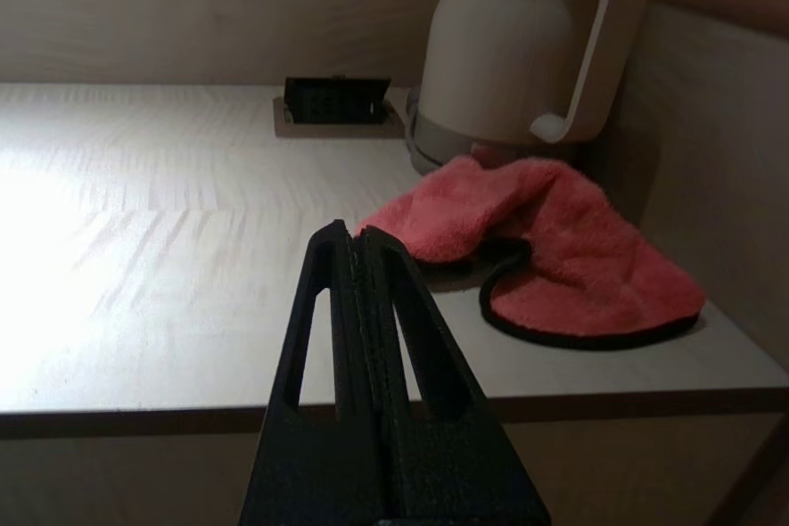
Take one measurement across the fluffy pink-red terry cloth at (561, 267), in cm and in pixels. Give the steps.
Real span ≈ 18.1 cm
Edge pixels: (433, 173), (660, 340)
Span in the image = √((660 − 433)² + (340 − 173)²) = 282 px
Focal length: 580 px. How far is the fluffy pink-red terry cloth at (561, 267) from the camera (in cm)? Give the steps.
Distance = focal length × real span / span in the image = 580 × 18.1 / 282 = 37.2 cm
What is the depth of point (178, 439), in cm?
28.9
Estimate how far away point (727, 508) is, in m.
0.368
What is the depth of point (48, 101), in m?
0.643
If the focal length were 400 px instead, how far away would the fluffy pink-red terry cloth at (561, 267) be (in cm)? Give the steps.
Distance = focal length × real span / span in the image = 400 × 18.1 / 282 = 25.7 cm
